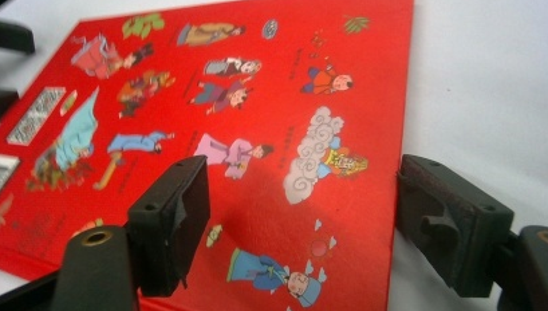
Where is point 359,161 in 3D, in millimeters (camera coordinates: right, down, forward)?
(31, 2, 105)

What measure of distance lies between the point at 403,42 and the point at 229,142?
0.09 meters

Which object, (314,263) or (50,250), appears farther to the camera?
(50,250)

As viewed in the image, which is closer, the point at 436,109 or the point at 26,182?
the point at 436,109

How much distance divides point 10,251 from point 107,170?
0.185 feet

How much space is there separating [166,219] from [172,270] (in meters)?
0.01

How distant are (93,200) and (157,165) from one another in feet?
0.11

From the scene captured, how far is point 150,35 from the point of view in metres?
0.19

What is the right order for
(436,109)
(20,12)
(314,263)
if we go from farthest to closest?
1. (20,12)
2. (436,109)
3. (314,263)

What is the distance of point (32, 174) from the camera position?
0.512 ft

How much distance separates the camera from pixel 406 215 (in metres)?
0.08

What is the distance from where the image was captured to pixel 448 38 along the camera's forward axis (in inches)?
5.14

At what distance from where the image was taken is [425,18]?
0.14 meters

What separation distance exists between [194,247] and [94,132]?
0.11 metres

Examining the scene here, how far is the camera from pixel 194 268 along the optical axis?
0.343ft

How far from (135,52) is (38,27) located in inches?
7.60

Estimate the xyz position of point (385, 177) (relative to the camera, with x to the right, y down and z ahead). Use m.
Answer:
(0.038, 0.008, 0.100)

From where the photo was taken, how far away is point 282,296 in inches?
3.60

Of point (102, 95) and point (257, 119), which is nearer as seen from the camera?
point (257, 119)

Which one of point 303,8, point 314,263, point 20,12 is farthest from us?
point 20,12

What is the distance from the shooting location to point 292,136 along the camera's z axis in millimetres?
118

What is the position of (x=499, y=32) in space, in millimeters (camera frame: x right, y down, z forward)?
(97, -53, 124)

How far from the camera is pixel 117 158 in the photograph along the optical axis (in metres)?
0.14
